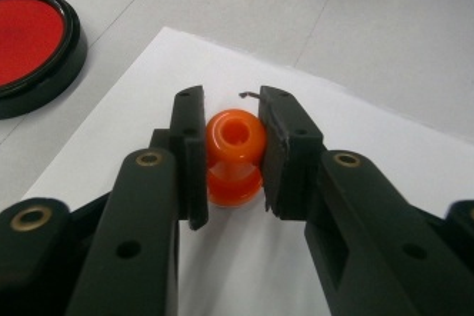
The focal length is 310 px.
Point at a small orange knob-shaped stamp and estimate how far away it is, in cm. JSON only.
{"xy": [236, 137], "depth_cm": 9.9}
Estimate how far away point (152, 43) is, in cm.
14.9
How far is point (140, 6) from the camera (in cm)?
16.2
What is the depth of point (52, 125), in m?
0.13
